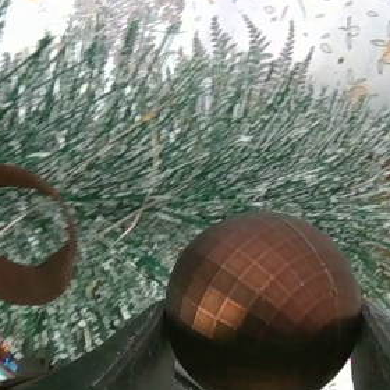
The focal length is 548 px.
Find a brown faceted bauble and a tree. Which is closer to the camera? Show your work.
Brown faceted bauble: pixel (261, 308), depth: about 11.9 cm
Tree: pixel (135, 159), depth: about 17.5 cm
Comparison: 11.9 < 17.5
Answer: brown faceted bauble
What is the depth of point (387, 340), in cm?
10.9
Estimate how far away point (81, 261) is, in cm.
17.1
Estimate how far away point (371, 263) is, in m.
0.260
